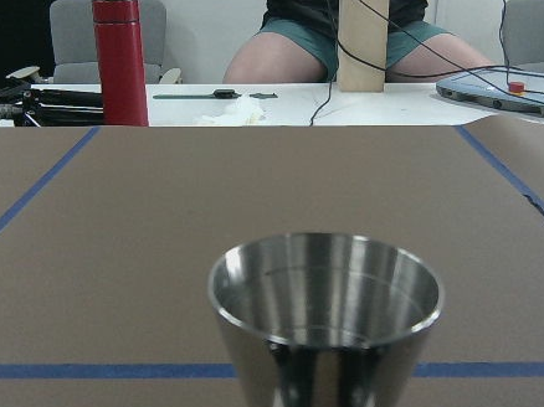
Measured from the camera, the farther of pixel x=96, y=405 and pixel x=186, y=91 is pixel x=186, y=91.
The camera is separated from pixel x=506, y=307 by 12.9 inches.
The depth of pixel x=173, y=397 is 10.4 inches.
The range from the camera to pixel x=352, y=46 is 47.1 inches.
